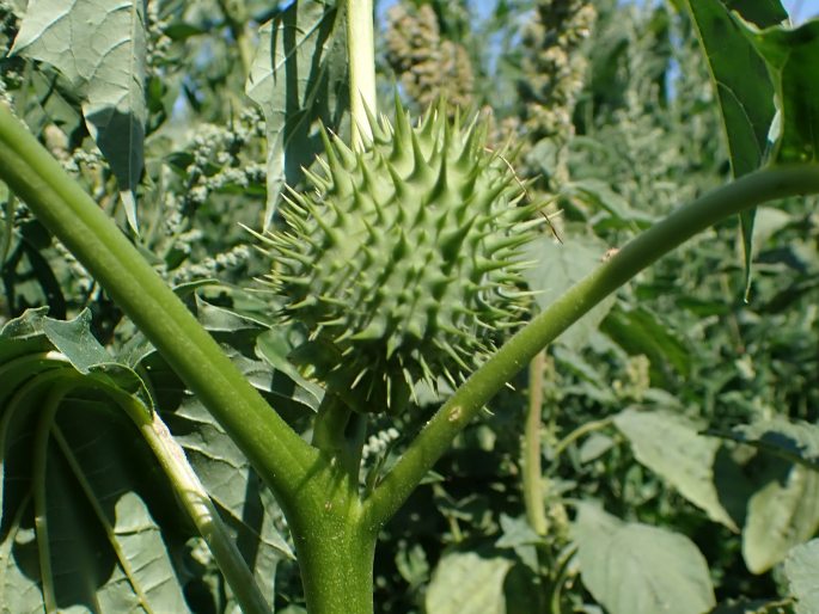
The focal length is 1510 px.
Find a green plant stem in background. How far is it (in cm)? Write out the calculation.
Pixel: (535, 447)
Edge pixels: (535, 530), (539, 351)
Size in pixels = √((539 − 535)² + (530 − 351)²) = 179 px
Real size ≈ 4.6 cm
Distance = focal length × real size / size in pixels = 1510 × 4.6 / 179 = 38.8 cm
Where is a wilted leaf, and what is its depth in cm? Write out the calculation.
Pixel: (677, 456)
Edge pixels: (631, 410), (738, 529)
Size in pixels = √((738 − 631)² + (529 − 410)²) = 160 px
Real size ≈ 4.3 cm
Distance = focal length × real size / size in pixels = 1510 × 4.3 / 160 = 40.6 cm
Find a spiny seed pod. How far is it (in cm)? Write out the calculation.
Pixel: (403, 258)
Edge pixels: (341, 397), (460, 124)
Size in pixels = √((460 − 341)² + (397 − 124)²) = 298 px
Real size ≈ 5.2 cm
Distance = focal length × real size / size in pixels = 1510 × 5.2 / 298 = 26.3 cm
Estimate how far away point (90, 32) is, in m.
0.29
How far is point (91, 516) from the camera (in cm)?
29.6
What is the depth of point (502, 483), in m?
0.43
